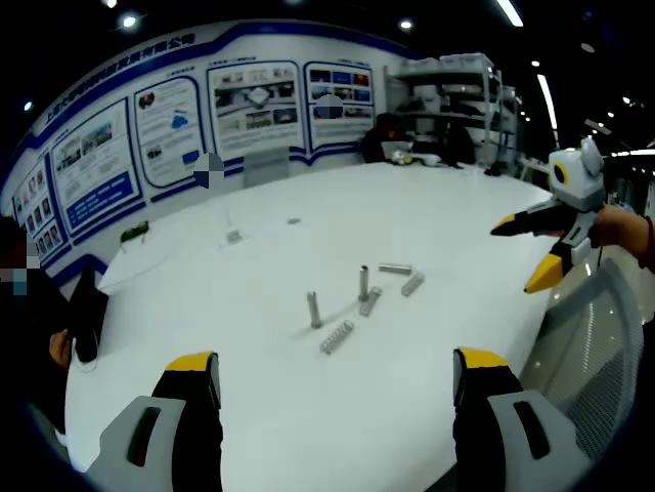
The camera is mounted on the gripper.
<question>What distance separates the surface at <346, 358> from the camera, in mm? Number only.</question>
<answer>239</answer>
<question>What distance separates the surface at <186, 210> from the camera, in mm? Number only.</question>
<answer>860</answer>
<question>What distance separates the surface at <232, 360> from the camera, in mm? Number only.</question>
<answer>237</answer>
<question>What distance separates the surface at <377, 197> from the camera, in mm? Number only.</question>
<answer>729</answer>
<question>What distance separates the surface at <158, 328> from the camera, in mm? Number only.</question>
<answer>272</answer>
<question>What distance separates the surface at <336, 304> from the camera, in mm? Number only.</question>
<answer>318</answer>
